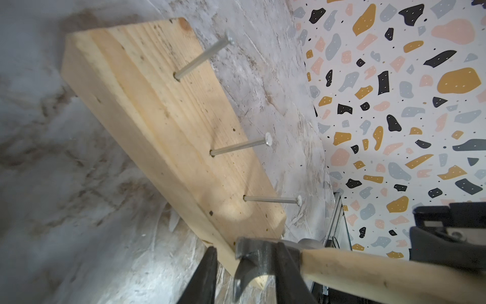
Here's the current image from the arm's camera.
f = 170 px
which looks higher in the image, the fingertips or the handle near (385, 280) The fingertips
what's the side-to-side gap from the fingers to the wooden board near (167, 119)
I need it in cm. 4.2 cm to the left
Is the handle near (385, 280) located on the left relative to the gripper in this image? No
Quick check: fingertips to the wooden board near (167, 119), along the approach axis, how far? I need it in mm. 37 mm
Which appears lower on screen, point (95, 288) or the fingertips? Point (95, 288)
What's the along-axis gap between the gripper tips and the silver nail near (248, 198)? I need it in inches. 2.0 in
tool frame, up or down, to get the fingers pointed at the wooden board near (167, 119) Up
